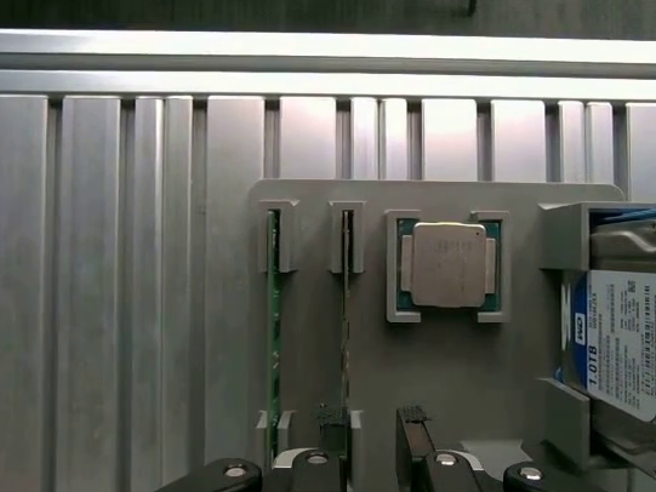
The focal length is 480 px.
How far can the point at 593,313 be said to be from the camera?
21.9cm

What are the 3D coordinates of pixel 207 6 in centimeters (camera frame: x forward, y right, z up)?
(112.3, -28.2, 56.4)

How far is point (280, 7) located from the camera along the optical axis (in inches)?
44.31

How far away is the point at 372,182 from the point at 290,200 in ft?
0.150

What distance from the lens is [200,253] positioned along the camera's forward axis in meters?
0.265

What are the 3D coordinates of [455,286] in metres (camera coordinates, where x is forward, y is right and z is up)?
(0.242, 0.065, -0.021)

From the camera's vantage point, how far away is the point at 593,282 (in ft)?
0.718

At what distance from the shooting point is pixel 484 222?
248 millimetres

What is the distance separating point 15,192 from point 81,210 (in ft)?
0.123

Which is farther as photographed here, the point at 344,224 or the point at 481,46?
the point at 481,46

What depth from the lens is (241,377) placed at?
261 millimetres

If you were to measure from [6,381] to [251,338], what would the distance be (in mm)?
134

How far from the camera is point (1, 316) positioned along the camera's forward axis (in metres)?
0.264

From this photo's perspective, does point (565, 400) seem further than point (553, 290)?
No

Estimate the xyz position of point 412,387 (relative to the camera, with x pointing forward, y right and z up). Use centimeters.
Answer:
(25.5, 4.6, -7.6)

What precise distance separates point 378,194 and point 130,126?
144 mm

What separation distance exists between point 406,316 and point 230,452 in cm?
12.0

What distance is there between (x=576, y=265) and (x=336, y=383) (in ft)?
0.442

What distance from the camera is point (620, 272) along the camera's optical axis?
198 mm

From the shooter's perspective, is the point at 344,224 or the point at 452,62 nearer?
the point at 344,224

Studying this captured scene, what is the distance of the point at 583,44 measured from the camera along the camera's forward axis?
0.269m
